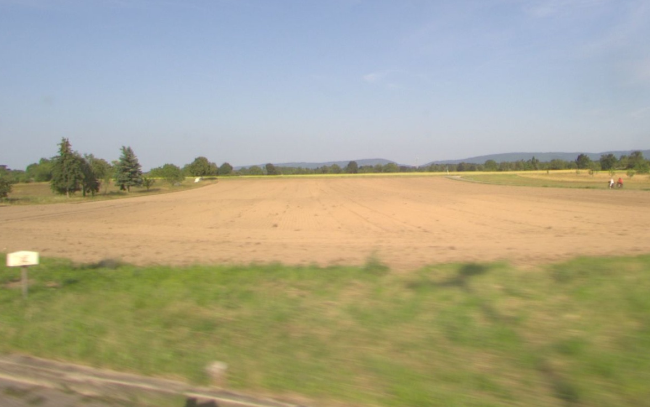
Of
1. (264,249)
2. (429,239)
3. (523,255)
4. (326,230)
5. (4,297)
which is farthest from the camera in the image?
(326,230)

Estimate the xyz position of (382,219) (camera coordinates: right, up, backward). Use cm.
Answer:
(296, -80, -2724)

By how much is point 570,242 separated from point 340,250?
6.61m

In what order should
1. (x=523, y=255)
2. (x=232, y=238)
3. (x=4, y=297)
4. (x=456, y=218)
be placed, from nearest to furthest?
(x=4, y=297)
(x=523, y=255)
(x=232, y=238)
(x=456, y=218)

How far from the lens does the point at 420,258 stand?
488 inches

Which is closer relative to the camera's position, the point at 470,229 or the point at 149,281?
the point at 149,281

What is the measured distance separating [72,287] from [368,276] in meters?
3.80

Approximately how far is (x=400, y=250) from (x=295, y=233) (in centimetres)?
753

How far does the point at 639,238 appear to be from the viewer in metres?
15.5

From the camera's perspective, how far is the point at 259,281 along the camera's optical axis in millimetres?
7398

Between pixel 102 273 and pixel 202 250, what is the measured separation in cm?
666

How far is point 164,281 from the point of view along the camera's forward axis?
297 inches

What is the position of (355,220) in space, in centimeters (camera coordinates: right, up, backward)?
(163, -80, -2755)

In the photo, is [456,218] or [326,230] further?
[456,218]

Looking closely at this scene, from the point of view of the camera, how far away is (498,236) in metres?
17.6

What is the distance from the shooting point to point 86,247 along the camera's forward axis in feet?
58.3

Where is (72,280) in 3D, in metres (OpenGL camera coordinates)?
(-3.46, -1.02, -7.99)

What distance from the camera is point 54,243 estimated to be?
19.1 m

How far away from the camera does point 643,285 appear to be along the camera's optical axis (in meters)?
6.02

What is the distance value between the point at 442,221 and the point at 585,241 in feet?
35.4

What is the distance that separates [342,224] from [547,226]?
879 cm

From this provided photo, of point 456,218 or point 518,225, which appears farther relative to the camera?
point 456,218

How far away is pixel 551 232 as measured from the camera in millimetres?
18305
